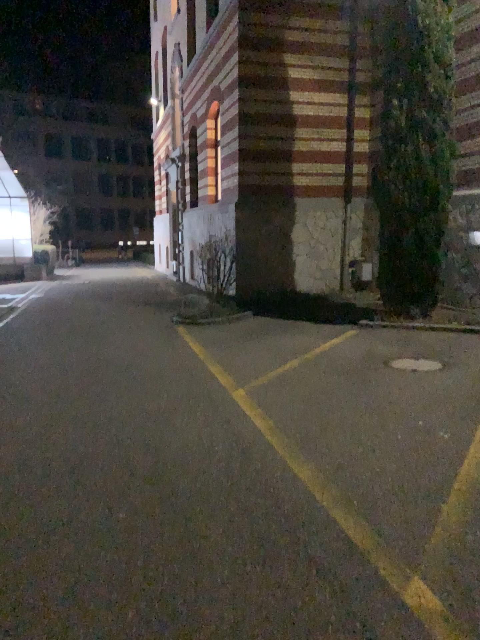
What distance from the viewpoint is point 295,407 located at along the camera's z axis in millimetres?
4781

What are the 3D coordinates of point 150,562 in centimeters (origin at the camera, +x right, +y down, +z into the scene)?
(-43, 120, 256)

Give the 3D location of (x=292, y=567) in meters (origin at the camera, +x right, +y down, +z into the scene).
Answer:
(0.25, 1.19, 2.49)

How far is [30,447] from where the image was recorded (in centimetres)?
402

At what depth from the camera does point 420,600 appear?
223cm

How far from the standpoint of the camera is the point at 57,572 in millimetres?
2500

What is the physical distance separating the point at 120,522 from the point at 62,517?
1.13 feet

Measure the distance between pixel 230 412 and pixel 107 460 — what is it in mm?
1264

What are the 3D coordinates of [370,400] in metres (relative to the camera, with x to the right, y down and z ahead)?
(1.21, 0.80, 4.92)

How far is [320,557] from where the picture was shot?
256cm

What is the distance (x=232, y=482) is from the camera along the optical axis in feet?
11.1

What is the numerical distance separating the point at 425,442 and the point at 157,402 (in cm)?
238

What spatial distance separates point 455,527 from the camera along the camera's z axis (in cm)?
278

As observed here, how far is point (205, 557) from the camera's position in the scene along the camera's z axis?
258cm

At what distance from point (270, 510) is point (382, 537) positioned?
64 cm

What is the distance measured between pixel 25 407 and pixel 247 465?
240 cm

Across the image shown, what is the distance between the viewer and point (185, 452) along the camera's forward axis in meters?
3.86
